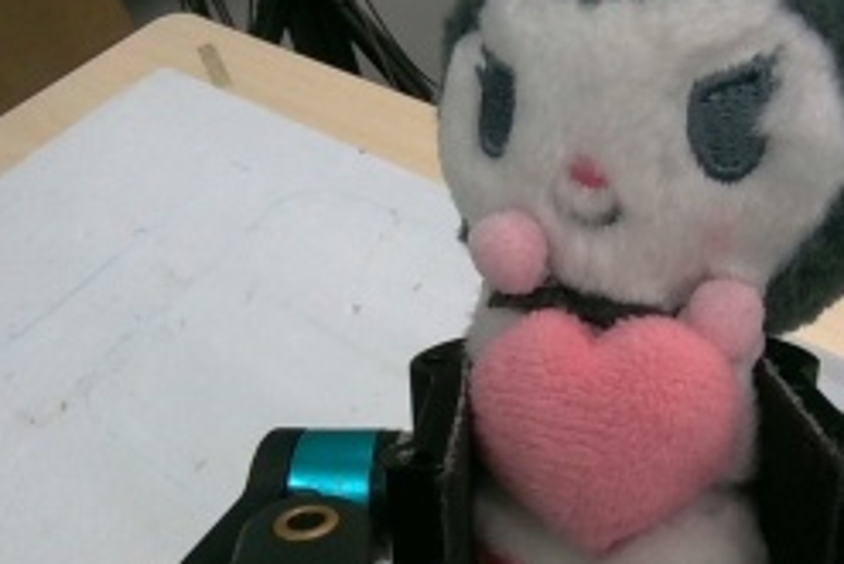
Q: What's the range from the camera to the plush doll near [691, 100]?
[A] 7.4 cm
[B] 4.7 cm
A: A
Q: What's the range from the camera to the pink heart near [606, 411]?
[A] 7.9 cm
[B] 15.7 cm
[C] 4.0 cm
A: A
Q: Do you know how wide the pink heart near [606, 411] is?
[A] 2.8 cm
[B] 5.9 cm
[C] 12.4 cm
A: A
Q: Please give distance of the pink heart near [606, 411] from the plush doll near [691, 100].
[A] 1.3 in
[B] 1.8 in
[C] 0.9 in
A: A
